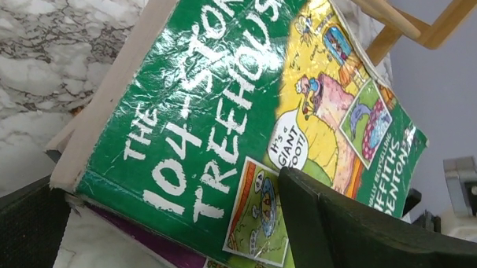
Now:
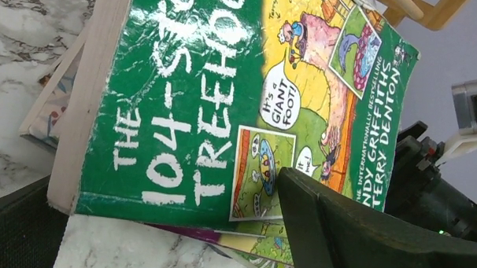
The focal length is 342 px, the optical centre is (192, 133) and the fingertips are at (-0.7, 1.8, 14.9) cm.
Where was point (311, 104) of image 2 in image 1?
[318, 159]
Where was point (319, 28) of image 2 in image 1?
[334, 90]
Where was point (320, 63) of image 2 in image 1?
[332, 122]
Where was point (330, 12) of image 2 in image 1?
[346, 78]
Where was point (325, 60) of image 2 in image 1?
[336, 121]
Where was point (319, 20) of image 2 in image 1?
[335, 83]
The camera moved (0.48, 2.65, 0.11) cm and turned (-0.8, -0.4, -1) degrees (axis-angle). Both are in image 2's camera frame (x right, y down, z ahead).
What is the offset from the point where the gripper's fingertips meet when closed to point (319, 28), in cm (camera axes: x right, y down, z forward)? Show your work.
Match in image 1: (334, 90)
Lens distortion: small
Without the rotation = (334, 90) rotated by (0.8, 0.4, 1) degrees = (338, 88)
Parallax in y = 88 − 28 = 60 px
Pixels from centre = 88 − 133 = -45 px
Depth = (focal length × move down − pixels from centre × move ahead) ÷ parallax = (342 × 2.65 − (-45) × 0.11) ÷ 60 = (906.3 − (-4.95)) ÷ 60 = 911.25 ÷ 60 = 15.2 cm
Right of the camera = (x − centre x) × depth ÷ focal length = (319 − 192) × 15.2 ÷ 342 = 5.6 cm
Down from the camera = (y − centre y) × depth ÷ focal length = (28 − 133) × 15.2 ÷ 342 = -4.7 cm
Offset = (right, down, depth) − fingertips = (5.6, -4.7, 15.2) − (-0.7, 1.8, 14.9) = (6.3, -6.5, 0.3) cm
Between the fingers? no
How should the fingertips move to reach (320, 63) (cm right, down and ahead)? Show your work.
Match in image 1: (332, 122)
Lens distortion: small
Without the rotation = (332, 122) rotated by (0.8, 0.4, 1) degrees = (335, 120)
Parallax in y = 120 − 63 = 57 px
Pixels from centre = 120 − 133 = -13 px
Depth = (focal length × move down − pixels from centre × move ahead) ÷ parallax = (342 × 2.65 − (-13) × 0.11) ÷ 57 = (906.3 − (-1.43)) ÷ 57 = 907.73 ÷ 57 = 15.9 cm
Right of the camera = (x − centre x) × depth ÷ focal length = (320 − 192) × 15.9 ÷ 342 = 6.0 cm
Down from the camera = (y − centre y) × depth ÷ focal length = (63 − 133) × 15.9 ÷ 342 = -3.3 cm
Offset = (right, down, depth) − fingertips = (6.0, -3.3, 15.9) − (-0.7, 1.8, 14.9) = (6.7, -5.1, 1.0) cm
Between the fingers? no
